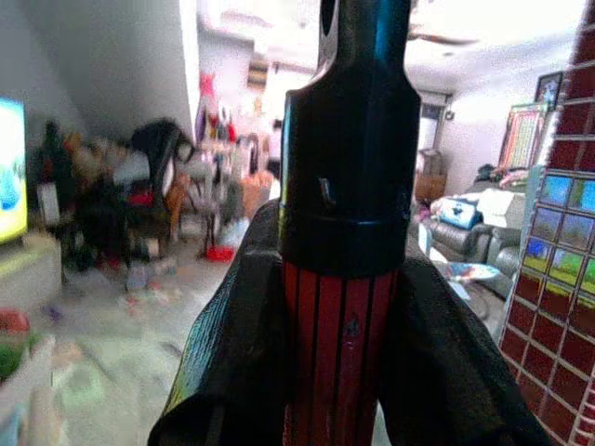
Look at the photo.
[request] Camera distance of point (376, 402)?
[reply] 7.4 cm
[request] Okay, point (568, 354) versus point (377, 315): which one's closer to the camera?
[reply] Point (377, 315)
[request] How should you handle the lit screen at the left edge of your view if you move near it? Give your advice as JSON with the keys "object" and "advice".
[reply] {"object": "lit screen at the left edge", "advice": "Keep clear of it and avoid pressing or knocking its face, as screens can crack or scratch easily."}
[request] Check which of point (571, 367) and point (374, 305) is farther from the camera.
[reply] Point (571, 367)
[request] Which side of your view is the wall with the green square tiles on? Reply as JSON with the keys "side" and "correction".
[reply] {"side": "right", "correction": "The tiles are mostly dark red, not green, though some reflect other colours."}
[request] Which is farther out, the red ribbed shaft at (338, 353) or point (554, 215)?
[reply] Point (554, 215)
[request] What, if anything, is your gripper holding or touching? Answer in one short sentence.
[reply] There is a glossy black piece with a ribbed lower section right in front of me, but I can't tell whether I'm gripping it or it's part of my own tool.
